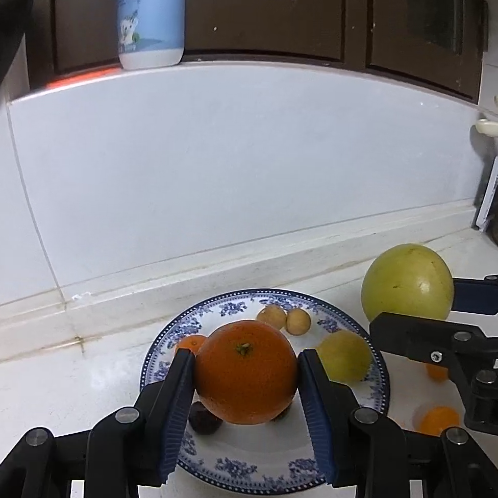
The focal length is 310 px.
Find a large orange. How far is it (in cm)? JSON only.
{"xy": [245, 362], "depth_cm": 10.2}
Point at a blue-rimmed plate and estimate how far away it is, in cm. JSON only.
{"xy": [268, 458], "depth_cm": 20.5}
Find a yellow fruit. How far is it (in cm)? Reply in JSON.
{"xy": [409, 279], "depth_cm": 13.0}
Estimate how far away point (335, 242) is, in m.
0.379
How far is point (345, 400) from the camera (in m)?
0.087
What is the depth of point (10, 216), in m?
0.214
